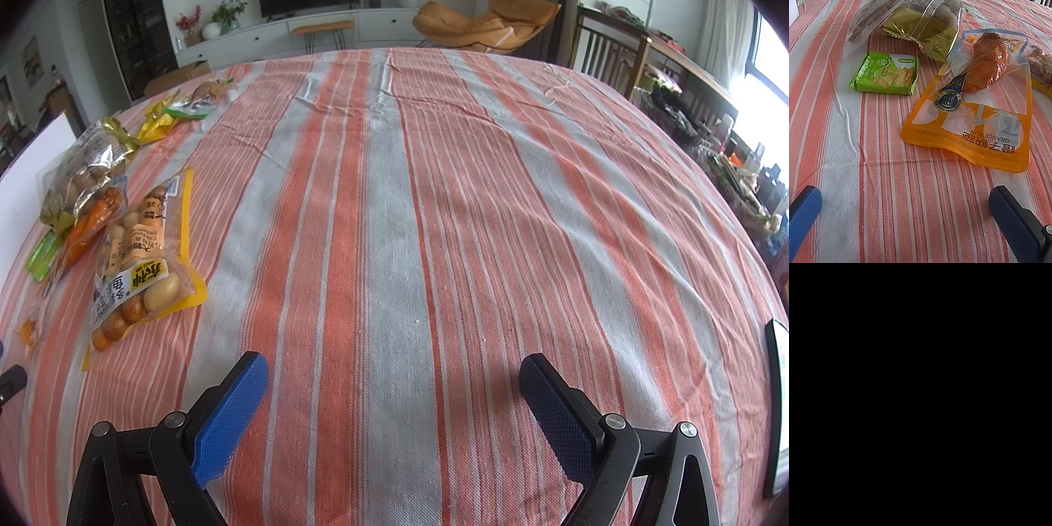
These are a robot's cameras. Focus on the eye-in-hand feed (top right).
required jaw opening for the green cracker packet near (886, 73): 5.1 cm
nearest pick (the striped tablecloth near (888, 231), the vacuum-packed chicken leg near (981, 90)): the striped tablecloth
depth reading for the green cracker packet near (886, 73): 16.3 cm
